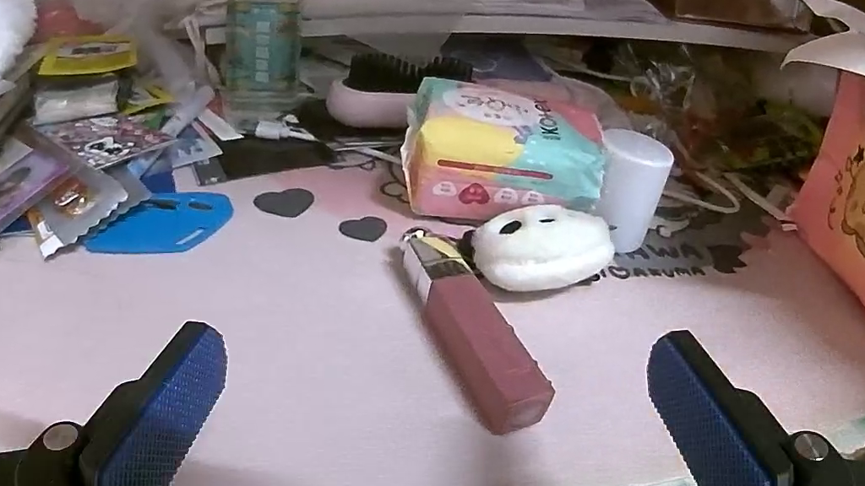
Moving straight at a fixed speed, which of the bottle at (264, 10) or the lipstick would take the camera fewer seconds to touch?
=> the lipstick
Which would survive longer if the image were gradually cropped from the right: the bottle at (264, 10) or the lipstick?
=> the bottle
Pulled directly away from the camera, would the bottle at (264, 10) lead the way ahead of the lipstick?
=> yes
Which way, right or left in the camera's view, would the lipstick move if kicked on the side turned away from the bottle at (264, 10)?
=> left
